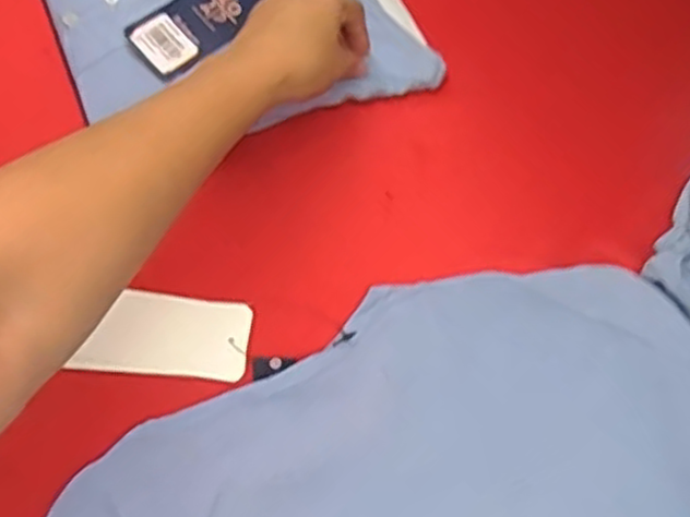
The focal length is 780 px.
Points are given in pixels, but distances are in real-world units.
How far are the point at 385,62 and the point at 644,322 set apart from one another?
0.822 ft

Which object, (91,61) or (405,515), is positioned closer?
(405,515)

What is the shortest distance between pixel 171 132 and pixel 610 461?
299 mm

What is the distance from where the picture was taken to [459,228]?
1.767 feet

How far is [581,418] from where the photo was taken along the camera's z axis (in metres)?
0.458

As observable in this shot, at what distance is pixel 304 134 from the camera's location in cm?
52.9

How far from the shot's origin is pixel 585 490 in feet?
1.459

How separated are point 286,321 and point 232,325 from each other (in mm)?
34

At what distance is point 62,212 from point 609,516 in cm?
32.6

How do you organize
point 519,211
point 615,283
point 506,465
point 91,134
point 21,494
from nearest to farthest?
point 91,134 → point 21,494 → point 506,465 → point 615,283 → point 519,211

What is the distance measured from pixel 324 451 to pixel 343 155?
198mm

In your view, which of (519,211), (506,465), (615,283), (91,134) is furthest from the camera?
(519,211)

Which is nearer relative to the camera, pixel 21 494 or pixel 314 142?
pixel 21 494

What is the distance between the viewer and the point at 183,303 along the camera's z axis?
464 millimetres

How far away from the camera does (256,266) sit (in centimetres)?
48.8

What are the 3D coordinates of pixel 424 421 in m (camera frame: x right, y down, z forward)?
(0.045, 0.091, 0.455)

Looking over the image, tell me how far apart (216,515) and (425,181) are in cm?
25.7

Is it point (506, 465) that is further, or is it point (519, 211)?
point (519, 211)

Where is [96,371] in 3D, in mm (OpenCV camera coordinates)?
(-136, 60, 433)

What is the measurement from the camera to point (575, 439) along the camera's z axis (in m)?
0.454

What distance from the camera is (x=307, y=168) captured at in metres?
0.522

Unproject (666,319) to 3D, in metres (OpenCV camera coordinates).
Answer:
(0.196, 0.036, 0.485)

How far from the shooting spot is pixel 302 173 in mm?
519
